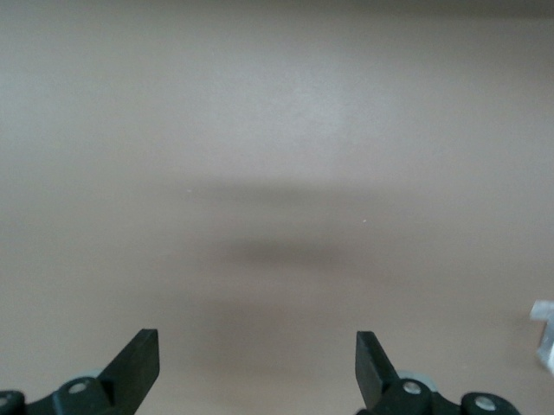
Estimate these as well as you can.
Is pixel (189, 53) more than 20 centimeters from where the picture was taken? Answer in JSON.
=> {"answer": true}
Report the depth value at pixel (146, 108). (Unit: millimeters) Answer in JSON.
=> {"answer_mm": 500}
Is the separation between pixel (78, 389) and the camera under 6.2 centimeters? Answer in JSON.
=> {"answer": false}
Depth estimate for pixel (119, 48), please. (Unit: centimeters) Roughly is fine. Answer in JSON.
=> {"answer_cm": 48}
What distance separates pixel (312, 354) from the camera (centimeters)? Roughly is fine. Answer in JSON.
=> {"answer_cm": 57}
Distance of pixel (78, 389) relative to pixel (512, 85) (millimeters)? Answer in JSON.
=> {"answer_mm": 586}
